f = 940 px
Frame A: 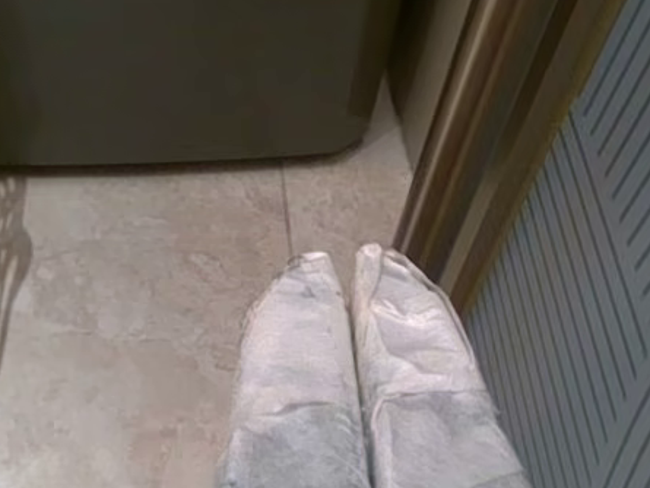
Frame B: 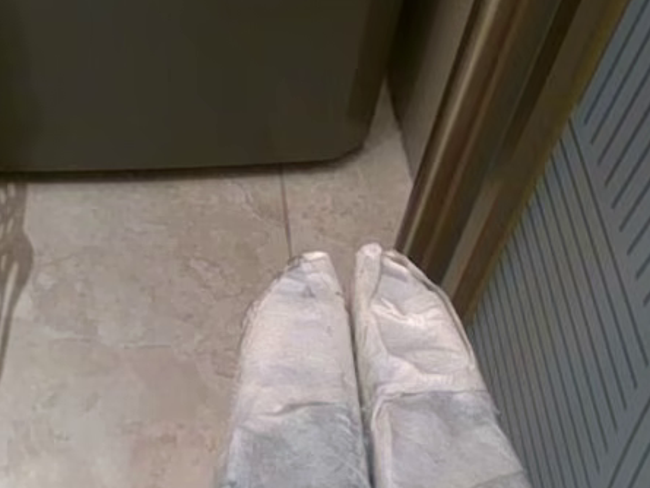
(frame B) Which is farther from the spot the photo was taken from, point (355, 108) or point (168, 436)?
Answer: It's point (355, 108).
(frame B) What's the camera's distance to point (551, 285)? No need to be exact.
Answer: About 0.43 meters from the camera.
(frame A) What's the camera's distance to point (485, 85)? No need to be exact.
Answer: The depth is 0.31 meters.
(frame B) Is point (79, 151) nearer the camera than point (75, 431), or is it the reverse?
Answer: Closer: point (75, 431)
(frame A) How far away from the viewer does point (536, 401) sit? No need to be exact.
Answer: 0.45 meters, roughly.
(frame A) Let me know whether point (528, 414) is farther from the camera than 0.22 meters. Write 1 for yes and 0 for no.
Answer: 1
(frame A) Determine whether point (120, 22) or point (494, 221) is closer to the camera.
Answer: Closer: point (494, 221)
